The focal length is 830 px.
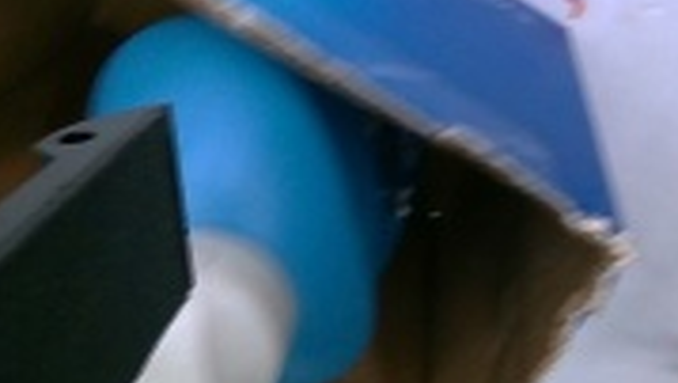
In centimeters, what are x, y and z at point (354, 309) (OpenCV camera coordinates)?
(0.4, 2.6, 18.7)

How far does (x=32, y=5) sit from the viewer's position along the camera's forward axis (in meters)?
0.25

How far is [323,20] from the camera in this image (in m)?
0.17

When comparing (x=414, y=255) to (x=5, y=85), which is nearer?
(x=5, y=85)

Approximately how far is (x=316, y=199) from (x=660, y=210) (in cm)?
21.1

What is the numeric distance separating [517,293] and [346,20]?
0.09 m

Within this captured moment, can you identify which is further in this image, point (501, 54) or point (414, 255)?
point (414, 255)

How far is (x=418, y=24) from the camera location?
20.3 centimetres

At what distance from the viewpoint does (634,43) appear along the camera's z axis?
0.995ft

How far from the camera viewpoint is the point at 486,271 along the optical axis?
24.9 cm

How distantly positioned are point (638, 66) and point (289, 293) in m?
0.20

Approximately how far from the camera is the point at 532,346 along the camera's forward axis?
0.18m

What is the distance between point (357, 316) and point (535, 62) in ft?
0.32

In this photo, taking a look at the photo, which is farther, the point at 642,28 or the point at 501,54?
the point at 642,28

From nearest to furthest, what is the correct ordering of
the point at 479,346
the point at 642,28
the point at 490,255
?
1. the point at 479,346
2. the point at 490,255
3. the point at 642,28

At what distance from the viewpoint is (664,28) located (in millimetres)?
299

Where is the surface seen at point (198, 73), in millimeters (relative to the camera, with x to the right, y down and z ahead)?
(-28, -25, 177)

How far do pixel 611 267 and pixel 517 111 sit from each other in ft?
0.15

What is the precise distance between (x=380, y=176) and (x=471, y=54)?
0.04 meters

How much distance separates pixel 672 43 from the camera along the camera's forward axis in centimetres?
30.1

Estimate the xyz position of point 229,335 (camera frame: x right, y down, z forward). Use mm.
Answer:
(-19, 26, 158)

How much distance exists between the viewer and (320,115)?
181mm

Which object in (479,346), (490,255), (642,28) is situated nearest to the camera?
(479,346)
